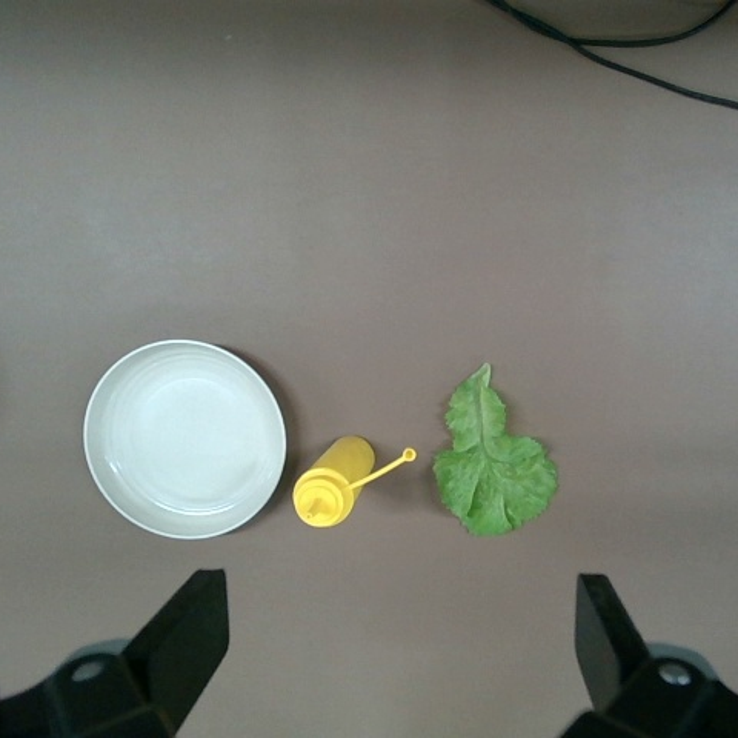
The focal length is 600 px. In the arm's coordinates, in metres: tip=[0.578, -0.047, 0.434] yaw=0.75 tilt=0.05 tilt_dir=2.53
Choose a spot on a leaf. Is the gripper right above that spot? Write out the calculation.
Leaf: at (498, 477)
Going straight down, the gripper lands at: (436, 401)
Gap right in the picture ≈ 0.061 m
Gap up in the picture ≈ -0.076 m
Picture right, in the arm's axes = (cos(yaw), sin(yaw)) = (cos(0.75), sin(0.75)) = (0.732, 0.682)
Picture up, in the arm's axes = (-sin(yaw), cos(yaw)) = (-0.682, 0.732)
Move = gap right × picture right + gap up × picture up = 0.061 × (0.732, 0.682) + (-0.076) × (-0.682, 0.732) = (0.096, -0.014) m
Target = tip + move = (0.578, -0.047) + (0.096, -0.014) = (0.674, -0.061) m
Length of the move = √(0.096² + (-0.014)²) = 0.097 m
Lined up (within 0.02 m)? 0.097 ≥ 0.02, so no
